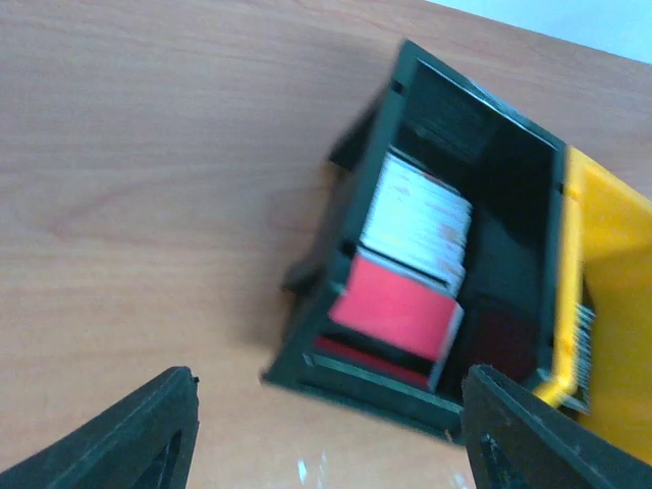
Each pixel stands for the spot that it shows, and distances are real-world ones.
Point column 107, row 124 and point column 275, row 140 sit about nine centimetres from each other.
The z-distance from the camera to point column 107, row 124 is twenty-one centimetres.
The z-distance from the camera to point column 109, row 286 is nineteen centimetres.
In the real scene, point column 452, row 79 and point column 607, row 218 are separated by fifteen centimetres, point to point.
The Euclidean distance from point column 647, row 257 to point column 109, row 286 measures thirty-four centimetres.
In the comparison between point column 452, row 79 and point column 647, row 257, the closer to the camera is point column 452, row 79.
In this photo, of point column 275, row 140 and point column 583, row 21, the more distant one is point column 583, row 21.
